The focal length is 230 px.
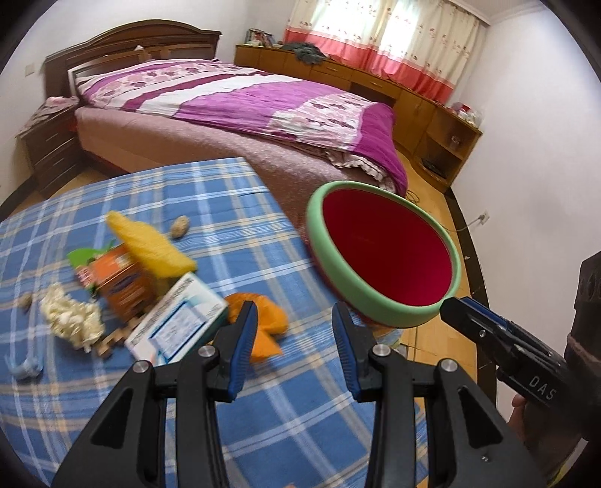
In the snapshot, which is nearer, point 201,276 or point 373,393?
point 373,393

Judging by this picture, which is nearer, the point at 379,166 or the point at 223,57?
the point at 379,166

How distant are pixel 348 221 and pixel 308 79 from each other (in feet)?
9.43

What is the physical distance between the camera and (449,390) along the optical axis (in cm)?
5.2

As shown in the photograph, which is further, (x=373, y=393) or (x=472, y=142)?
(x=472, y=142)

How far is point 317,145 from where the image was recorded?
2.148ft

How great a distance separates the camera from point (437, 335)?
2.920ft

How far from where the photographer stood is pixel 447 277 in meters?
0.29

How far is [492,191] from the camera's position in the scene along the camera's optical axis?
1208mm

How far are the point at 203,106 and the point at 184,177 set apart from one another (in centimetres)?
62.2

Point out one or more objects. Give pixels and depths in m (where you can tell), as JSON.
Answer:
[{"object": "blue plaid table", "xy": [181, 195], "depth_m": 0.299}, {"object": "white-teal box", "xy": [176, 327], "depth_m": 0.157}, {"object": "orange carton", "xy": [123, 281], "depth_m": 0.147}, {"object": "blue scrap", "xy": [24, 366]}, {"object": "purple quilt", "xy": [262, 101]}, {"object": "yellow wrapper", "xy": [153, 243]}]

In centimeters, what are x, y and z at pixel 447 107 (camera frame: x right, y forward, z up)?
(186.0, 202.9, 174.9)

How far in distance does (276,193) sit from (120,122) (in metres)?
0.89

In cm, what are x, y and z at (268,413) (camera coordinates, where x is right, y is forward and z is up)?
(-2.4, 15.3, -13.6)

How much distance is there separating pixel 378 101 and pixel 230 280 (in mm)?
2982

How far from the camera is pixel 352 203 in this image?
1.258ft

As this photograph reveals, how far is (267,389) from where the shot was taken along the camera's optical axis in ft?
0.55

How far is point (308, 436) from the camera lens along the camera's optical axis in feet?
0.48
